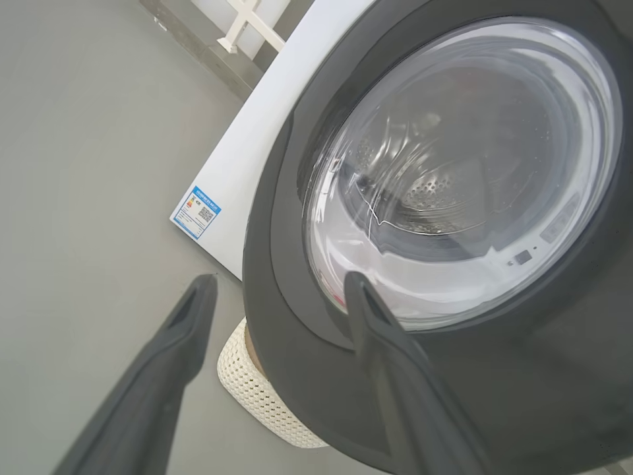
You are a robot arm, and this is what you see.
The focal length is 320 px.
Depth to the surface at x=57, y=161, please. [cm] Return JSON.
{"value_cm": 53}

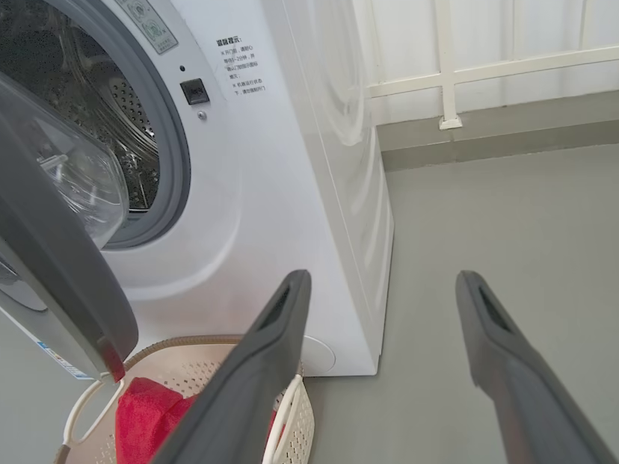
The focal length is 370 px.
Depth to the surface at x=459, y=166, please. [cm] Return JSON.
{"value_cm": 115}

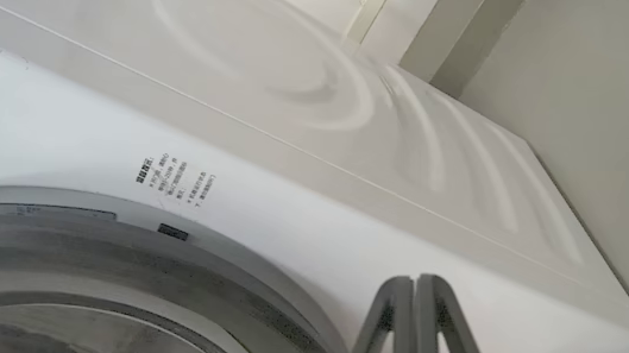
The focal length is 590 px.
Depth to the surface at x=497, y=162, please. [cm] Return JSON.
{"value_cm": 72}

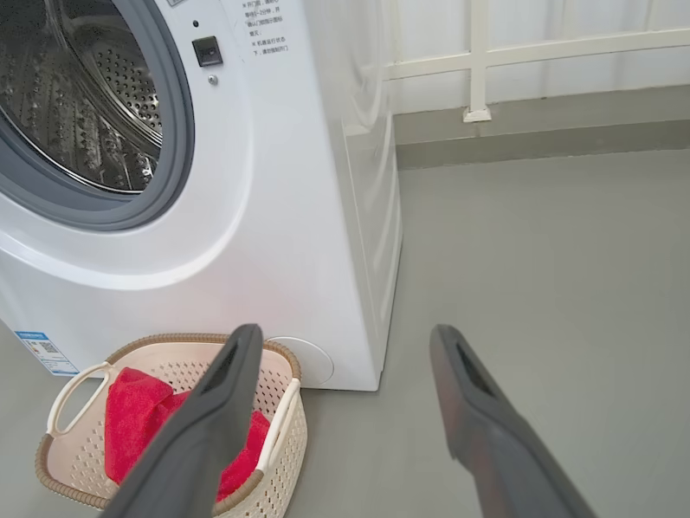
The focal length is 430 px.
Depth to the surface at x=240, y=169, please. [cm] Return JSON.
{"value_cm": 44}

